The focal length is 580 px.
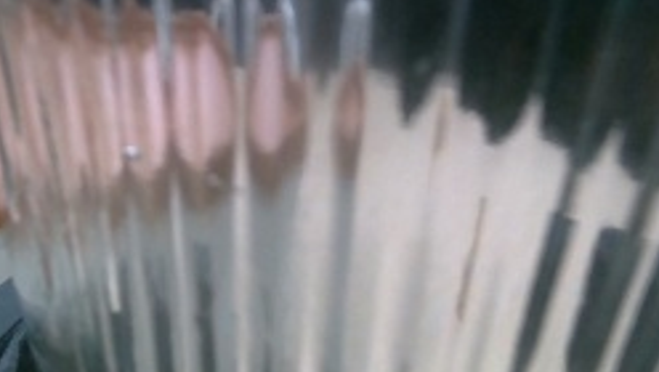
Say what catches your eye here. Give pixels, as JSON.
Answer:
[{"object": "ribbed glass", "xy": [394, 216]}]

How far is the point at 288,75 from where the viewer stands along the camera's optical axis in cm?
4.4

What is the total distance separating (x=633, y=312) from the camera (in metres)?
0.052

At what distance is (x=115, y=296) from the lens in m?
0.053

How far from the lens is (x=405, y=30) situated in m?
0.042

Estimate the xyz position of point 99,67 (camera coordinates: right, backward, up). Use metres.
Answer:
(-0.018, -0.045, 0.009)

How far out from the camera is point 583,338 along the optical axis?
5.3 centimetres

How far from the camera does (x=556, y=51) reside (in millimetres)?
43

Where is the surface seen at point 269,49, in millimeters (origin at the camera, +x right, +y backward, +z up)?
(-4, -43, 10)

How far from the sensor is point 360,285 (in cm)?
4.9

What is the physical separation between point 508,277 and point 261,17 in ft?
0.096

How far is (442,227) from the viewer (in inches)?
1.87

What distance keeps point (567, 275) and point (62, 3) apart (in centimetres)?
4.7
